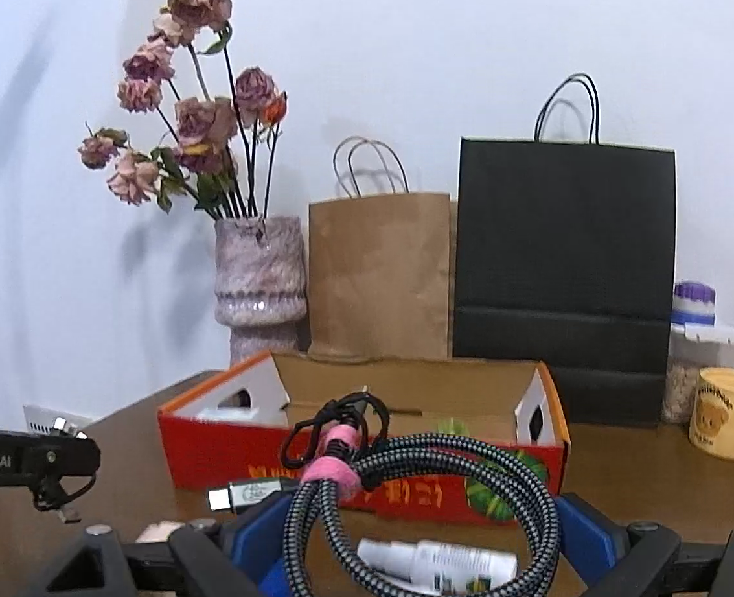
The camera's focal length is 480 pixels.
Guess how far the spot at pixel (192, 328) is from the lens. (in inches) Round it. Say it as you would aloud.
Thirty-three inches
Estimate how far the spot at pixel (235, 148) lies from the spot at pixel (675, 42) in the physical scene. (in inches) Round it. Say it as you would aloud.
Twenty-five inches
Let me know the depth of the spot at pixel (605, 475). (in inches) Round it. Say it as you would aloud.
Fifteen inches
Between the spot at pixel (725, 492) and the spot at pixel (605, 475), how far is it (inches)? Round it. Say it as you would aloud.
Five inches
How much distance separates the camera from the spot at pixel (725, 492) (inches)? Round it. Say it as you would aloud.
Twelve inches
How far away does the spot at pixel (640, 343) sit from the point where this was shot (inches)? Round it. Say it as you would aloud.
Nineteen inches
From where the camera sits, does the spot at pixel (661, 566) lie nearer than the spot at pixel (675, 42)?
Yes
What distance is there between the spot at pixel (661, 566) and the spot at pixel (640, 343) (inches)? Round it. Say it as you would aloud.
Nineteen inches
